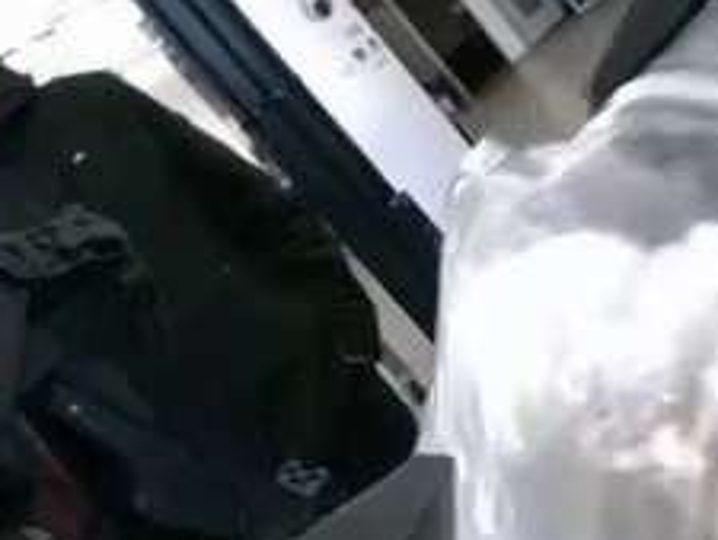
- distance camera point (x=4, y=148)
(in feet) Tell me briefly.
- Maybe 5 ft.
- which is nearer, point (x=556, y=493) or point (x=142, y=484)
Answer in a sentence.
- Point (x=556, y=493) is the nearer one.
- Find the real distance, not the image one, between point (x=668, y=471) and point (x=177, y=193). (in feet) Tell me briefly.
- Approximately 5 ft.
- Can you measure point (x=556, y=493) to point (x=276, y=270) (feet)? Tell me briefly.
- 5 ft
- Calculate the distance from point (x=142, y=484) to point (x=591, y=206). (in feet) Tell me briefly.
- Straight line: 4 ft.
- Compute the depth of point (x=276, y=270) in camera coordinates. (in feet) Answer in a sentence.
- It's 5 ft away.
